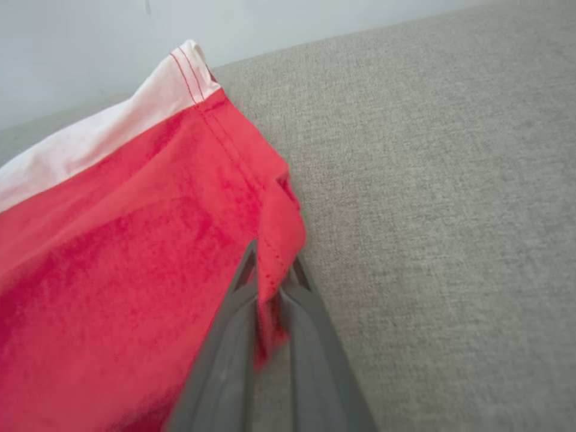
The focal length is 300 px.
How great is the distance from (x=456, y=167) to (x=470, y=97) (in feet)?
0.123

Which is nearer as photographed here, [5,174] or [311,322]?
[311,322]

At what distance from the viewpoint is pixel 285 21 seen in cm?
33.0

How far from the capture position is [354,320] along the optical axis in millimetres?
86

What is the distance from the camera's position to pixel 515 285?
0.080 metres

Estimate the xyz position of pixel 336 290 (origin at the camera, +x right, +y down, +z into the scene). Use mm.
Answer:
(16, 24, 92)

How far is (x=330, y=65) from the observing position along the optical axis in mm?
161

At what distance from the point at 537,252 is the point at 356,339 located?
5.8 centimetres

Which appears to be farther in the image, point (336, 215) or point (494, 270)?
point (336, 215)

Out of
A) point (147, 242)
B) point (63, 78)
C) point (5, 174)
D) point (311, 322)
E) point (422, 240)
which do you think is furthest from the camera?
point (63, 78)

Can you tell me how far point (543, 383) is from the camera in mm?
67

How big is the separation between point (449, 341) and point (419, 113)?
8.9cm

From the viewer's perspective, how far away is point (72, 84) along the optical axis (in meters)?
0.378

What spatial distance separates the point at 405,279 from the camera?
88 millimetres

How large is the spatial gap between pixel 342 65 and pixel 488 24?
7.2cm

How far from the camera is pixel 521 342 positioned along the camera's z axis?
73mm

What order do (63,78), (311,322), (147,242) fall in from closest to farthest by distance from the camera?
1. (311,322)
2. (147,242)
3. (63,78)

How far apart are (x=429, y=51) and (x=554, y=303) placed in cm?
12.3

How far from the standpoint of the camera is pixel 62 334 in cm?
10.7

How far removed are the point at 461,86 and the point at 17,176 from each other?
218 mm

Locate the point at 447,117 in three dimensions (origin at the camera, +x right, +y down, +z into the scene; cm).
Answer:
(6.3, -3.9, 11.8)

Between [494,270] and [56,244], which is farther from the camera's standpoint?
[56,244]

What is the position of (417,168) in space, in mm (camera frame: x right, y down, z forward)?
(47, -17, 109)
